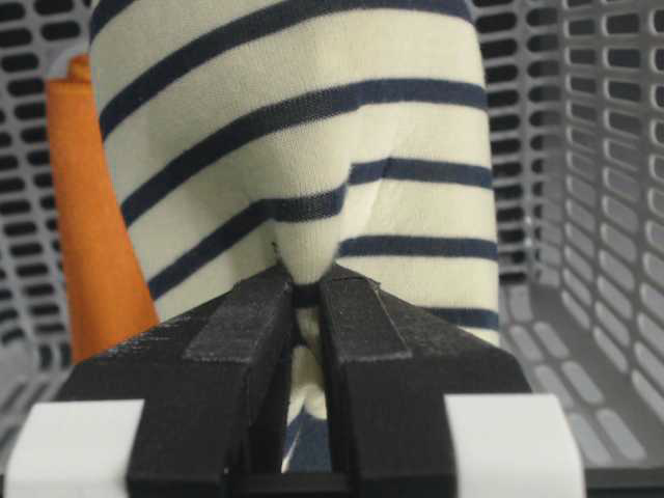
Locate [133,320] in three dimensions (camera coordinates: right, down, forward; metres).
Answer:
(-0.094, 0.038, 0.331)

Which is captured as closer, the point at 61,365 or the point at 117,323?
the point at 117,323

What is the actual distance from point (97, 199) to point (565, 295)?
293 mm

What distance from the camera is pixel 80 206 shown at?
1.036ft

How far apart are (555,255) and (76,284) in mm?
297

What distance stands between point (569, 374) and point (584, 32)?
0.625 feet

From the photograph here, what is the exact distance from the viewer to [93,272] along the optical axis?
323 millimetres

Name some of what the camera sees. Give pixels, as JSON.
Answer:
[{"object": "slipper", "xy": [311, 157]}]

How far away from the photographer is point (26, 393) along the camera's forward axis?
43.3 cm

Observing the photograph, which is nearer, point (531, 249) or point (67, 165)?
point (67, 165)

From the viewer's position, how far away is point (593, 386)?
0.360 meters

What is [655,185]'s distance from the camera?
31.0 cm

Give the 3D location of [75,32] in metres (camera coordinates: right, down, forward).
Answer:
(-0.148, -0.128, 0.398)

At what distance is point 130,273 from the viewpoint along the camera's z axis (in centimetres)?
32.6

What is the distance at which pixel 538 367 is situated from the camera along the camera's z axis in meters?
0.383

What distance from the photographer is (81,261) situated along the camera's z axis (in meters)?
0.322

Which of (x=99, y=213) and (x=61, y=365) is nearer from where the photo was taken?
(x=99, y=213)

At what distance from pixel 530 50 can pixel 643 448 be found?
9.31 inches
